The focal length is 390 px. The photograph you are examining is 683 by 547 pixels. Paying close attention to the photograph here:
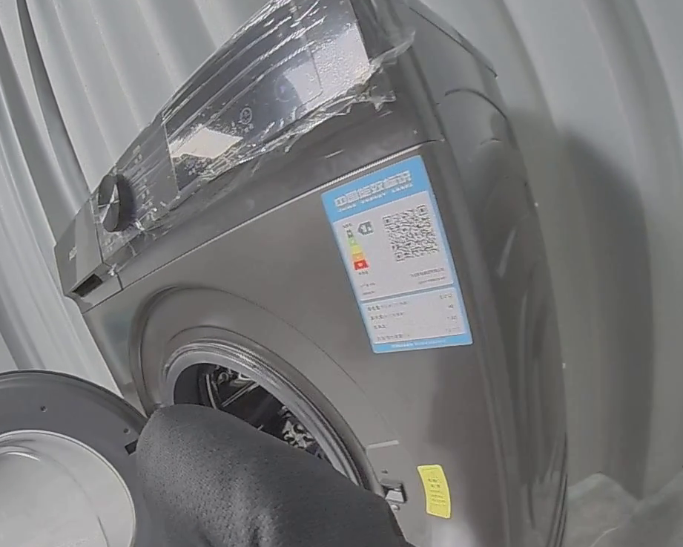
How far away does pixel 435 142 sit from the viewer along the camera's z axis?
214 millimetres

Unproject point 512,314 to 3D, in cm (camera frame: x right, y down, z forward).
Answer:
(12.3, 2.5, 27.1)

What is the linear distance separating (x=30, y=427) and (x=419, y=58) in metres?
0.620

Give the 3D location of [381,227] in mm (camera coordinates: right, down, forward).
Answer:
(24, -27, 233)

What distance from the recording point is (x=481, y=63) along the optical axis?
17.26 inches

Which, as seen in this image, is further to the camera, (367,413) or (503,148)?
(503,148)

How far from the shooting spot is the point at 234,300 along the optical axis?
0.333m

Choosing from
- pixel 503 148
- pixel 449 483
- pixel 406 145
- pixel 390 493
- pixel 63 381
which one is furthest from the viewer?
pixel 63 381

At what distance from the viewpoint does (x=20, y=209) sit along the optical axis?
131.7 cm

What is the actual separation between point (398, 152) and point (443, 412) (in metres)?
0.165

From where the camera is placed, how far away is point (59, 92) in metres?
1.152

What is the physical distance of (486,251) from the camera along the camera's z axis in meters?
0.236

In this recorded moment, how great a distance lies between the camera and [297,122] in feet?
0.749

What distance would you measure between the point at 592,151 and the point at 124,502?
3.094 ft

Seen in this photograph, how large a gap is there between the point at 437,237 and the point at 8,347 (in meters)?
4.399

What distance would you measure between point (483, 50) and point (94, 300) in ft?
2.406

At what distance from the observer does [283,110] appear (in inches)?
9.06

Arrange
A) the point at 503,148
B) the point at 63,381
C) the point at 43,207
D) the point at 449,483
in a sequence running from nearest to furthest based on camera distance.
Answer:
the point at 449,483
the point at 503,148
the point at 63,381
the point at 43,207

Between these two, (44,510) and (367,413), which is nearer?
(367,413)

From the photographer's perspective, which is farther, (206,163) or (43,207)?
(43,207)

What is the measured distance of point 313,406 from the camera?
32.6 cm

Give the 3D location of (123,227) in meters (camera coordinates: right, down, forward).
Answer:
(-0.217, -0.055, 0.356)

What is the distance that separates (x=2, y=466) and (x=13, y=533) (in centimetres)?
12.3
